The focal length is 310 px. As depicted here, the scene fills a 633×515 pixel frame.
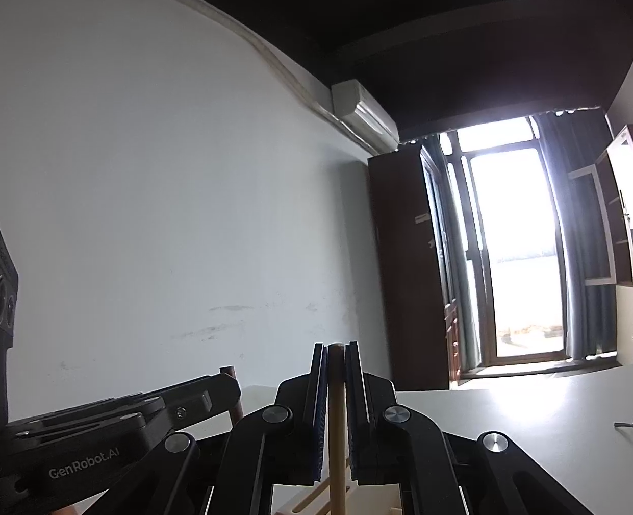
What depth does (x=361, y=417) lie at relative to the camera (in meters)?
0.075

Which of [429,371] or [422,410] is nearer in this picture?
[422,410]

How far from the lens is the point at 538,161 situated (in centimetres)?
246.6

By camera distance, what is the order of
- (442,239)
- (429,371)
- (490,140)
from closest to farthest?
1. (429,371)
2. (442,239)
3. (490,140)

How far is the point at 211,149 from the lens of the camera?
1099 mm

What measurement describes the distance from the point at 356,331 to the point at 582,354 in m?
2.273

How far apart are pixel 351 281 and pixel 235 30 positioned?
5.174 feet

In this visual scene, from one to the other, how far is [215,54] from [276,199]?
75.5cm

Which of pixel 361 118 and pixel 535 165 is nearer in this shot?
pixel 361 118

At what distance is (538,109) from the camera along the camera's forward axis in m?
2.245

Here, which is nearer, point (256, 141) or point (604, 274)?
point (256, 141)

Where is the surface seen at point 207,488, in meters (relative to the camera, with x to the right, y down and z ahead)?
(-0.028, 0.055, 0.058)

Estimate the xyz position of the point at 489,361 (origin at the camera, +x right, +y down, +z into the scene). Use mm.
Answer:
(1763, 1043, 2735)

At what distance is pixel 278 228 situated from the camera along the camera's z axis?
4.496 ft

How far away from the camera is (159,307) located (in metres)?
0.831

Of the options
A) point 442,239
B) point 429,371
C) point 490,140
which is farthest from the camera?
point 490,140

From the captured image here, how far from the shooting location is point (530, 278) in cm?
258.6

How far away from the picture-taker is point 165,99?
92.1cm

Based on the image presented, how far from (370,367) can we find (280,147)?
1.429 meters

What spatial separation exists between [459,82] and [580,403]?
2.829 m

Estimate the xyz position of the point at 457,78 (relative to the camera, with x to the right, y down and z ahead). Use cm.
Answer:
(123.0, -165.4, 230.4)

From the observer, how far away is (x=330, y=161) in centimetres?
190.5

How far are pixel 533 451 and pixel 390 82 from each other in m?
2.929
